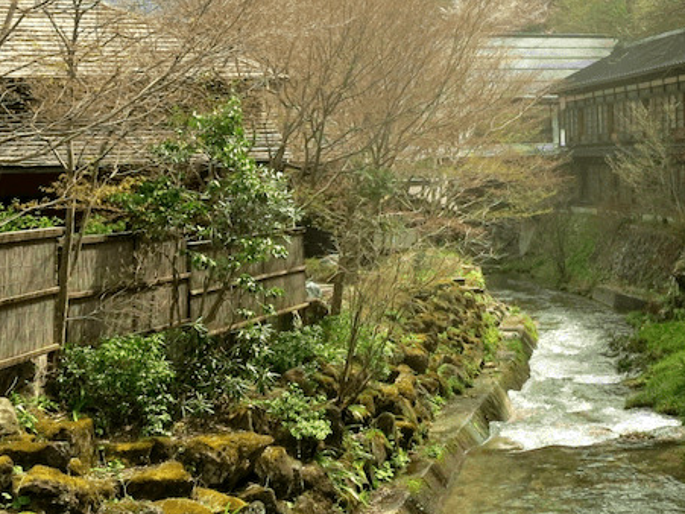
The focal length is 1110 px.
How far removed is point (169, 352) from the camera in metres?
12.1

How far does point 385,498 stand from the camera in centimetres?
1274

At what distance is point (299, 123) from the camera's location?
16499mm

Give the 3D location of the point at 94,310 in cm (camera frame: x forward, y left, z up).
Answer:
(1196, 244, -52)

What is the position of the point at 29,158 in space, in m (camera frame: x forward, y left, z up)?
(12.11, 3.14, 1.03)

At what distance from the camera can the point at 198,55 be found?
10767mm

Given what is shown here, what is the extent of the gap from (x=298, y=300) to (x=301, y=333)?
2689mm

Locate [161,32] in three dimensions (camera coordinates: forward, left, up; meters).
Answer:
(12.53, 1.93, 2.46)

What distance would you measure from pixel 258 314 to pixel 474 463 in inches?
149

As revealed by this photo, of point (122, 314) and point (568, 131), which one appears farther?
point (568, 131)

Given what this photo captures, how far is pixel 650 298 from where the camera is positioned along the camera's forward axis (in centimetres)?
2761

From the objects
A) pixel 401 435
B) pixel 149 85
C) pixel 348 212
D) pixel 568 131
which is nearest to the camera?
pixel 149 85

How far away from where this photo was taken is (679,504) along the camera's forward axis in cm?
1346

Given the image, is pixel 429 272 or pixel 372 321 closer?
pixel 372 321

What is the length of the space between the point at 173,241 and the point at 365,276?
2923 millimetres

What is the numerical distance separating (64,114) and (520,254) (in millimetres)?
32209

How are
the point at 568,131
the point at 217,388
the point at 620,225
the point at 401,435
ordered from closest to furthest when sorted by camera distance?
the point at 217,388, the point at 401,435, the point at 620,225, the point at 568,131

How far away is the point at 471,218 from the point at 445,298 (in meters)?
2.94

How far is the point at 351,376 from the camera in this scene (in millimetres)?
14312

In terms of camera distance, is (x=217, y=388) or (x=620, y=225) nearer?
(x=217, y=388)

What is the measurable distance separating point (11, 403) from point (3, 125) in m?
7.79

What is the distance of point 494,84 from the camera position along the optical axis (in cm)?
2928

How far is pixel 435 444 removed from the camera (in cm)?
1507
